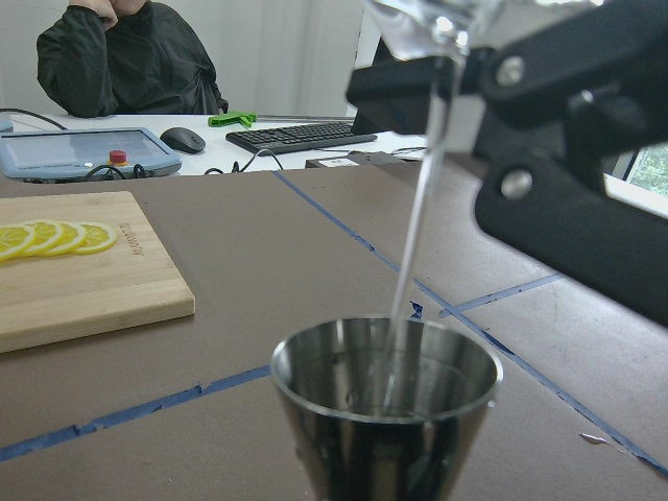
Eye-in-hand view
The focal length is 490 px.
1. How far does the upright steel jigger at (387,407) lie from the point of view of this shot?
16.8 centimeters
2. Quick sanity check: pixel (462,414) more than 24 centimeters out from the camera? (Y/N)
N
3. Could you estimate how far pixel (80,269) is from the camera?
42.2 centimeters
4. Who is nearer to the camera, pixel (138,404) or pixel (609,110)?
pixel (609,110)
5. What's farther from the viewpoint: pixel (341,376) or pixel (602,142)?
pixel (341,376)
